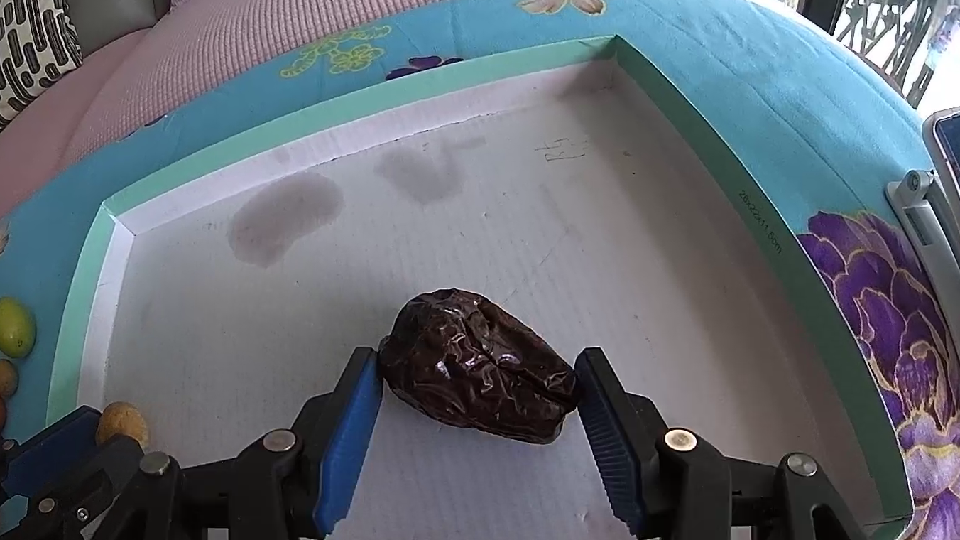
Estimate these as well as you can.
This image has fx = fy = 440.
The dark wrinkled glossy date-like fruit has a depth from the camera of 0.106 m.
The real-world width of the dark wrinkled glossy date-like fruit is close to 0.034 m.
The physical length of the dark wrinkled glossy date-like fruit comes to roughly 0.054 m.
